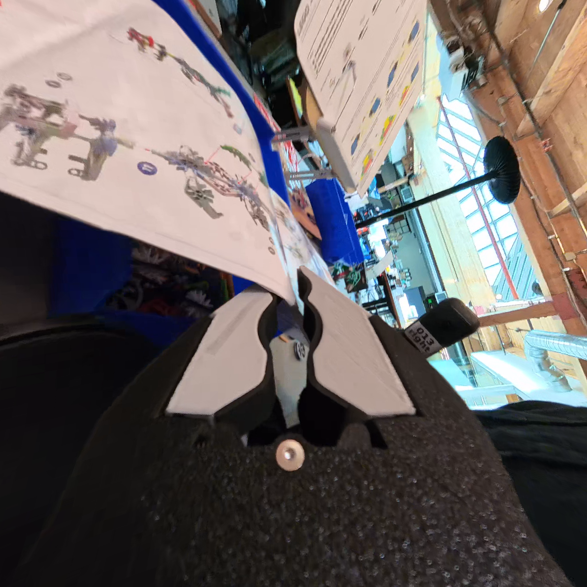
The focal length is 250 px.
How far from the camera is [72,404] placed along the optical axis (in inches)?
3.77

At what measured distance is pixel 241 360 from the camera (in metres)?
0.077

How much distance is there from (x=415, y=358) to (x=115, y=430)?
83 millimetres

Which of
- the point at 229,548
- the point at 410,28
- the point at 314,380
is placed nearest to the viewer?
the point at 229,548

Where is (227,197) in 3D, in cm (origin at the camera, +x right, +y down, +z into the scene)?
(-3.2, -4.6, 12.2)

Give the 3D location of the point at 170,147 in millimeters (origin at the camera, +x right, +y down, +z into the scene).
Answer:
(-55, -65, 112)

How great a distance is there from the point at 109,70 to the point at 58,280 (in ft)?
0.402

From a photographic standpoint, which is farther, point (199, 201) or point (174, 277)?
point (174, 277)

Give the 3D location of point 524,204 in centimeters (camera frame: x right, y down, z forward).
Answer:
(332.8, -127.4, 360.2)

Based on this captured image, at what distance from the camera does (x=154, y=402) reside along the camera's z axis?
2.56 inches

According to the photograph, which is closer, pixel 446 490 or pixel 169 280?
pixel 446 490

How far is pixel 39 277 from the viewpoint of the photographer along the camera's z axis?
16.2cm

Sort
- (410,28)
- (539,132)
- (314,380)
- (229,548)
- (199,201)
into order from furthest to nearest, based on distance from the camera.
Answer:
(539,132)
(410,28)
(199,201)
(314,380)
(229,548)

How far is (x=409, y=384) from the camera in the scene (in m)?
0.069

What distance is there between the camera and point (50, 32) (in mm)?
100

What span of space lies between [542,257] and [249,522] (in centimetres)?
490.2

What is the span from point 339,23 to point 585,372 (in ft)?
16.033

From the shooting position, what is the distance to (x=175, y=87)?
12.9cm

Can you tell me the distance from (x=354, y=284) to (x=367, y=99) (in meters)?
1.705

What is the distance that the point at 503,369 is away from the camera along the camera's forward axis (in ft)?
15.628

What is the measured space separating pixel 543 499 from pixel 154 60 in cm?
40.0

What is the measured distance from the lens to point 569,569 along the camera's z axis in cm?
15.7

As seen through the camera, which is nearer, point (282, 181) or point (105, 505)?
point (105, 505)
